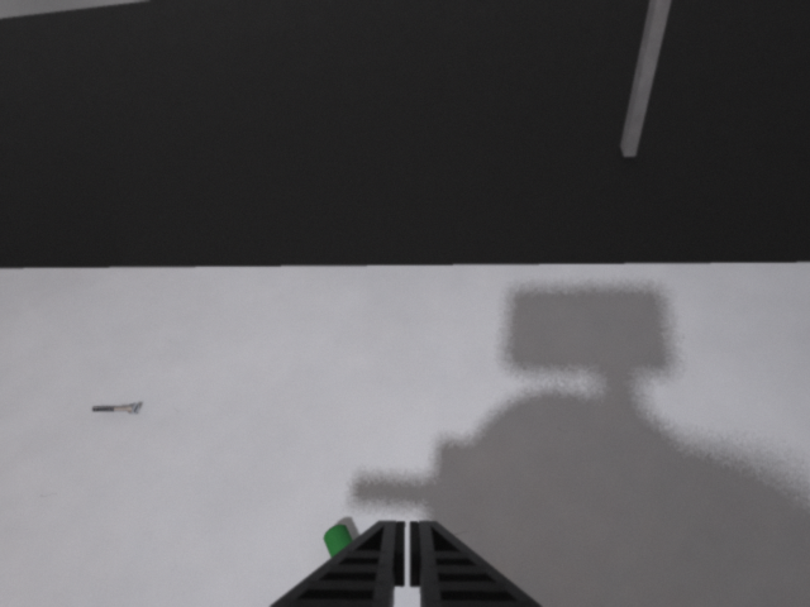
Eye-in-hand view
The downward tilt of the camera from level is 45°.
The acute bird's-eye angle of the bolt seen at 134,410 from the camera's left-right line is 4°.
